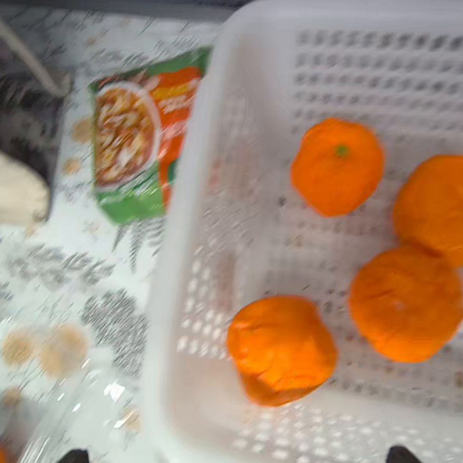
**How wide is the orange seen at (282,348) where the fingers would close on it? Roughly is fine. Tell me briefly.**
The span of the orange seen at (282,348) from edge to edge is 59 mm.

**Estimate the camera's range to the orange seen at (282,348). Roughly is fine. Tell me briefly.**
From where the picture was taken, the orange seen at (282,348) is about 203 mm away.

